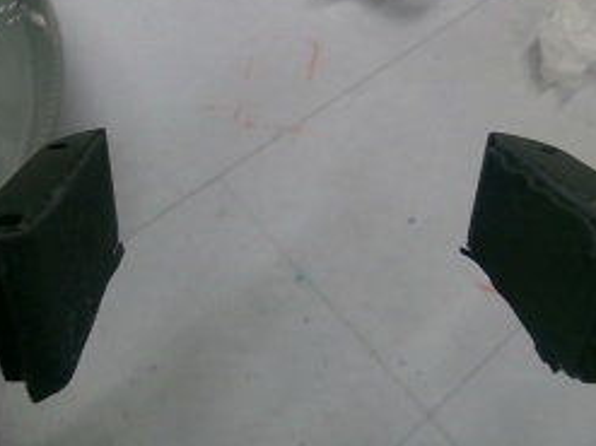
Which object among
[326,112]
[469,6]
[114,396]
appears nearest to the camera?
[114,396]

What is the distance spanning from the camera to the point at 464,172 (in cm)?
17.2

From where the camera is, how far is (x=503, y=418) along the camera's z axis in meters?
0.139

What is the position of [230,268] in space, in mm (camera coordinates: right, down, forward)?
(-20, 13, 151)

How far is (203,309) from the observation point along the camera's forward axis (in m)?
0.145

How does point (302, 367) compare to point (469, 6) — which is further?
point (469, 6)

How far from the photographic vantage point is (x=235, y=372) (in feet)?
0.453

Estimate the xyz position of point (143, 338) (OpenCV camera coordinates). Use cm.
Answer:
(-4.2, 3.1, 14.0)

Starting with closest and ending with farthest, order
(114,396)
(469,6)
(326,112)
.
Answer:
1. (114,396)
2. (326,112)
3. (469,6)

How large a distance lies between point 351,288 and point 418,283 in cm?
2.0

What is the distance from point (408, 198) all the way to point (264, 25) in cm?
8.8

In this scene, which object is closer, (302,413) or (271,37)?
(302,413)

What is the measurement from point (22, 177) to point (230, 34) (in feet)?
0.421

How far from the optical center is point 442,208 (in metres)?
0.166

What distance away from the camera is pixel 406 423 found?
0.136 metres

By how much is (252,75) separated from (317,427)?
0.118 metres

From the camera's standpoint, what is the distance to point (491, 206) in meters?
0.101

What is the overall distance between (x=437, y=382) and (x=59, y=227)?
0.105 meters

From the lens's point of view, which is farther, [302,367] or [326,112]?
[326,112]

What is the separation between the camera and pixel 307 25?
0.650 ft

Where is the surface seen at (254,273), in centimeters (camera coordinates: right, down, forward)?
(-1.3, 1.5, 15.1)

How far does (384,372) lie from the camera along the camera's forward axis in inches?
5.57

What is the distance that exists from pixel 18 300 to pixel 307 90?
133 millimetres
